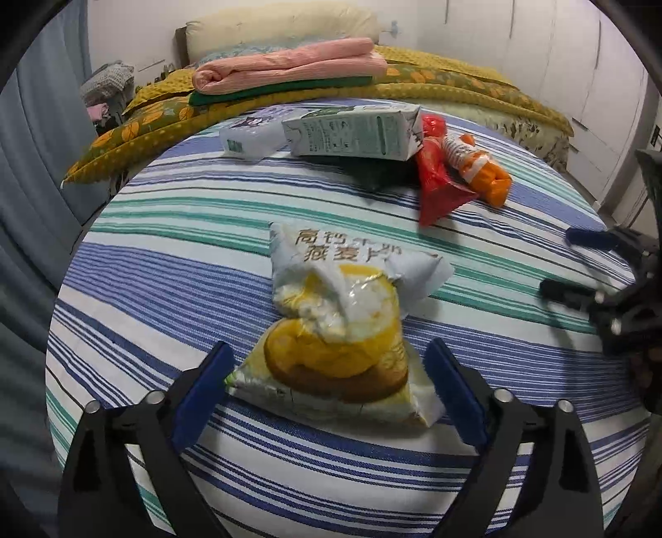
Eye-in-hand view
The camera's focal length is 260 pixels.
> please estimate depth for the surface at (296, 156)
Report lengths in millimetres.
The surface at (296, 156) sits about 229 millimetres away.
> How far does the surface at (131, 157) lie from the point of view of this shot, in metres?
The depth is 0.282 metres.
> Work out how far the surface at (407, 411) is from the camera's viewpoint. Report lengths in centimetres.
About 8.4 centimetres.
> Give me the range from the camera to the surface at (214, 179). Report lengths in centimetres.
The camera is 21.2 centimetres from the surface at (214, 179).
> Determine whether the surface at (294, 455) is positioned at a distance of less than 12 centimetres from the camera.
yes
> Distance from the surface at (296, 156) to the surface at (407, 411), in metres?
Roughly 0.233 metres in a straight line.
